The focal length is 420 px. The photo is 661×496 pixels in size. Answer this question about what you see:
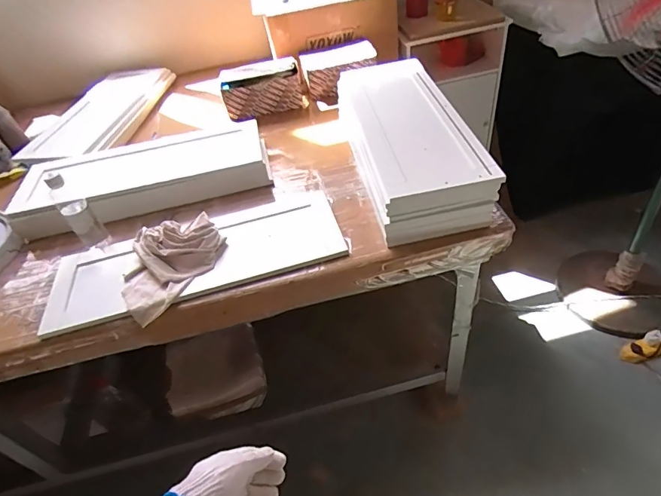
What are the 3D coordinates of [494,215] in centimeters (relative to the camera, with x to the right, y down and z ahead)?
(33.4, -6.5, 84.9)

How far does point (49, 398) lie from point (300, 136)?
1.064m

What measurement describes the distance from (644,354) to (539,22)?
1.266 metres

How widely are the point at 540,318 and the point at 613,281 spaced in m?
0.329

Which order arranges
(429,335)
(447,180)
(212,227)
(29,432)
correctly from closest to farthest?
(447,180)
(212,227)
(29,432)
(429,335)

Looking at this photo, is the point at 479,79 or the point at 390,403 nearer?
the point at 390,403

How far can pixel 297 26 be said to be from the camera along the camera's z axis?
4.501 feet

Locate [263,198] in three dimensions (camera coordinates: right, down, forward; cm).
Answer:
(-17.0, -12.6, 108.5)

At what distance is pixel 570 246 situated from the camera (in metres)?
1.917

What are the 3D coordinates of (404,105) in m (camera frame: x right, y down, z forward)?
(0.180, -0.345, 1.023)

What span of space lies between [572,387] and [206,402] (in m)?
1.209

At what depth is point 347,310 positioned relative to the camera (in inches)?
64.45

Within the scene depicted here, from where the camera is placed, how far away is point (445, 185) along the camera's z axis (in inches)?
30.63

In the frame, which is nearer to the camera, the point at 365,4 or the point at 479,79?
the point at 365,4

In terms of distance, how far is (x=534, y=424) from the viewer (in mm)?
1381

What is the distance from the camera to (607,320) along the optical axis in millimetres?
1587

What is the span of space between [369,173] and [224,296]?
1.324 ft

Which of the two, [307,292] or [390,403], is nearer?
[307,292]

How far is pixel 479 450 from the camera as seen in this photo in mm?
1361

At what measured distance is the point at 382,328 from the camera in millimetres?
1646

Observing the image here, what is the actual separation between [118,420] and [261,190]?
3.426 ft

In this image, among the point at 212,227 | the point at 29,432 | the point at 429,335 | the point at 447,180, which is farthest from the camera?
the point at 429,335

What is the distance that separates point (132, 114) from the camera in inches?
55.94
